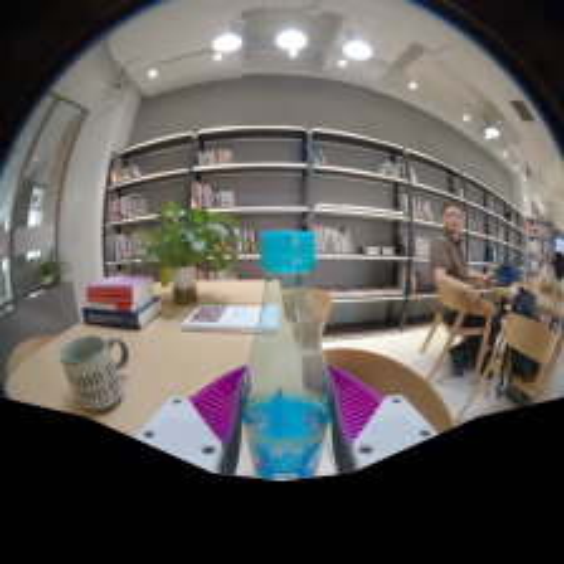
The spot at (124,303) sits 1.6 feet from the camera.
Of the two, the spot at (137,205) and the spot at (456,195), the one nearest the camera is the spot at (137,205).
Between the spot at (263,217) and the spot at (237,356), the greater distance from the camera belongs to the spot at (263,217).
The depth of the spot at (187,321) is 1.8 feet.
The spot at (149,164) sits 6.1 feet from the camera.
